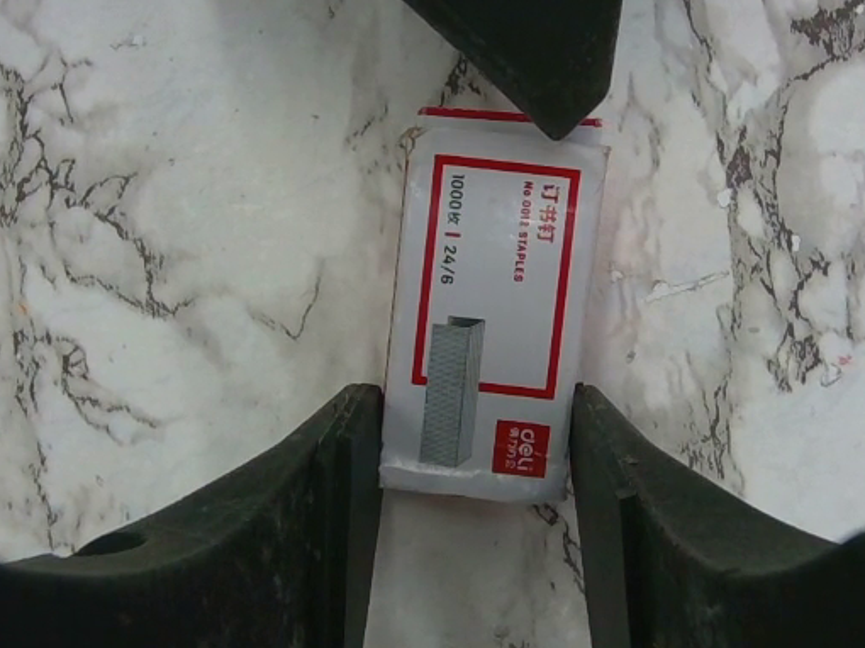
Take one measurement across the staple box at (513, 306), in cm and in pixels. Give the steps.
Physical size: about 3.6 cm
Edges: (394, 292), (584, 315)
Apparent size = sqrt((584 - 394)^2 + (315 - 292)^2) = 191 px
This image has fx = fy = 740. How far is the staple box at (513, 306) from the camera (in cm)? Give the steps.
Depth = focal length * physical size / apparent size = 740 * 3.6 / 191 = 13.9 cm
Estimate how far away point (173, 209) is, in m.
0.152
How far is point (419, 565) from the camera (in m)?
0.157
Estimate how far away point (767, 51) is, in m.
0.150
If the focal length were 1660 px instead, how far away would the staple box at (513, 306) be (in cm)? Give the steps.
Depth = focal length * physical size / apparent size = 1660 * 3.6 / 191 = 31.3 cm
